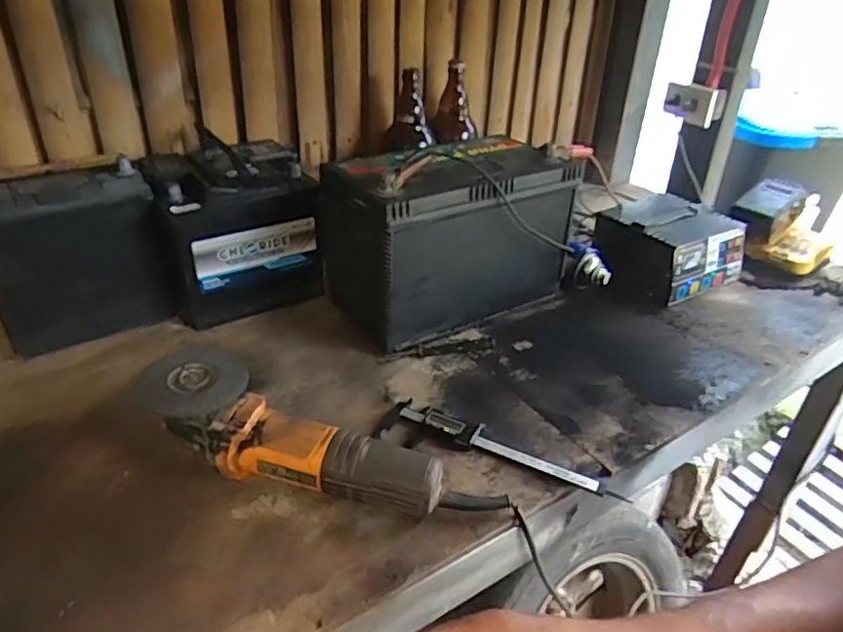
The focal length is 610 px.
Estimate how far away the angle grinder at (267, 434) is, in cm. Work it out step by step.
Edge pixels: (143, 372), (429, 513)
Real size ~ 29.8 cm
Apparent size = sqrt((429 - 143)**2 + (513 - 372)**2) = 319 px
Distance from the camera = focal length * real size / apparent size = 610 * 29.8 / 319 = 57.0 cm
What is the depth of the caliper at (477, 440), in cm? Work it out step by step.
Edge pixels: (373, 430), (631, 500)
Real size ~ 27.7 cm
Apparent size = sqrt((631 - 373)**2 + (500 - 430)**2) = 267 px
Distance from the camera = focal length * real size / apparent size = 610 * 27.7 / 267 = 63.3 cm
